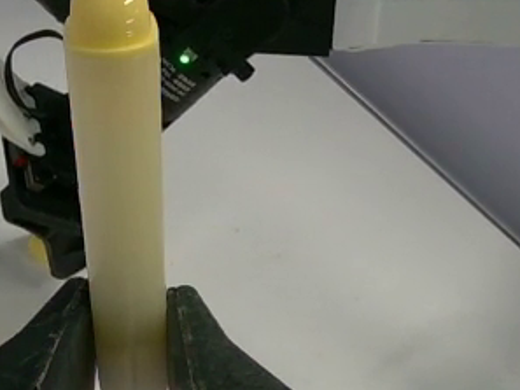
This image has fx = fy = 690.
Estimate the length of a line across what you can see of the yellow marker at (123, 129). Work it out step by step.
Real span ≈ 1.4 cm
Edge pixels: (74, 134), (159, 127)
Span in the image = sqrt((159 - 74)^2 + (134 - 127)^2) = 85 px
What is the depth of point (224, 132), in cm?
71.7
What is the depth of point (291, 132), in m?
0.76
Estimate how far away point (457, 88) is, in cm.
81.8
